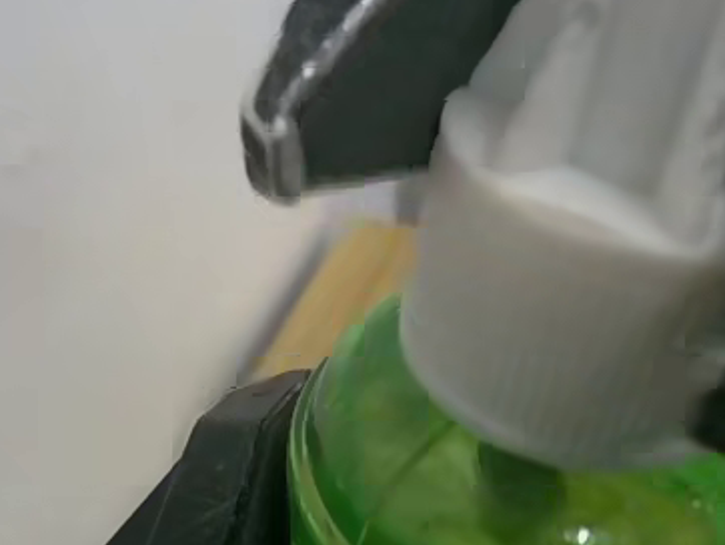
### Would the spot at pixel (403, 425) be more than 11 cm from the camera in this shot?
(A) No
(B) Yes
A

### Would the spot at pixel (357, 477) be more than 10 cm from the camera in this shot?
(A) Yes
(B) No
B

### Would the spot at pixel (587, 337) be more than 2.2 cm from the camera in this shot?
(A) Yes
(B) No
A

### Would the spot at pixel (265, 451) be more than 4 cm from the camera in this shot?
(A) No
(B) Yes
B

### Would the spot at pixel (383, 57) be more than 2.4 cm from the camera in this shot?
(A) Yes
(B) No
A

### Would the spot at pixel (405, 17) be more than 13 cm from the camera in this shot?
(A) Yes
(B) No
B

